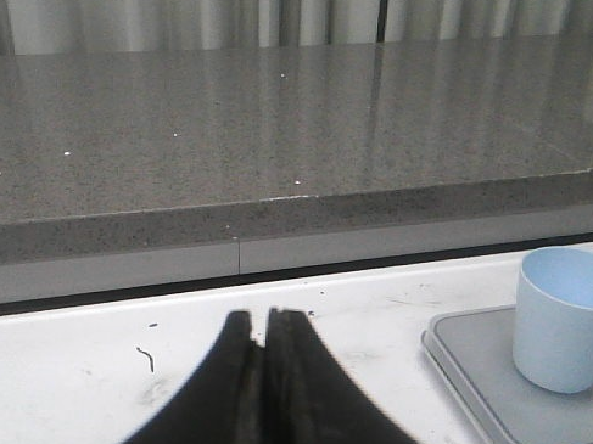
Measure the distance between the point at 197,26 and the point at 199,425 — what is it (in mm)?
1110

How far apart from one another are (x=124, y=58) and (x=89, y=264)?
591 mm

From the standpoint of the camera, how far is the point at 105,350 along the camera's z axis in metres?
0.509

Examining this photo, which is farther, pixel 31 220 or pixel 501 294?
pixel 501 294

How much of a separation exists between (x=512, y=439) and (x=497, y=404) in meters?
0.029

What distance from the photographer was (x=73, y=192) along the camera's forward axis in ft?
1.842

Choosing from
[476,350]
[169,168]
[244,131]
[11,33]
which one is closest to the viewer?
[476,350]

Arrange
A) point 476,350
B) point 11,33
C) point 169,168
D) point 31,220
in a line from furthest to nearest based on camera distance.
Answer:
1. point 11,33
2. point 169,168
3. point 31,220
4. point 476,350

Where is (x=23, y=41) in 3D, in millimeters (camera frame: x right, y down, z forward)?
(-484, -320, 1044)

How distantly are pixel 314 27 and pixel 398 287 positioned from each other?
709mm

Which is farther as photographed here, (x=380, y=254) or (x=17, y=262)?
(x=380, y=254)

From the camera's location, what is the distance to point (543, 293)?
0.392 meters

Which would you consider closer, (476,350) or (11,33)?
(476,350)

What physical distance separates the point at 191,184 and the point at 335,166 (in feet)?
0.506

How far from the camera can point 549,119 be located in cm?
78.2

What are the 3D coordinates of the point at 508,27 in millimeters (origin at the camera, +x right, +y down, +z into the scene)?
(437, -403, 1262)

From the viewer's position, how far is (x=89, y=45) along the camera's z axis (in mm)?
1110

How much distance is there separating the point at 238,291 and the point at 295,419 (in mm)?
515

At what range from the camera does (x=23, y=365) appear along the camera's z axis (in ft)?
1.610

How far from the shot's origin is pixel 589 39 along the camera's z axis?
122.5 cm

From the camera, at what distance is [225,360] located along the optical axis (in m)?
0.097

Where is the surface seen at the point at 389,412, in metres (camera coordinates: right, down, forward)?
(0.070, 0.144, 0.458)

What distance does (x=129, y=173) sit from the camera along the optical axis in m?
0.604
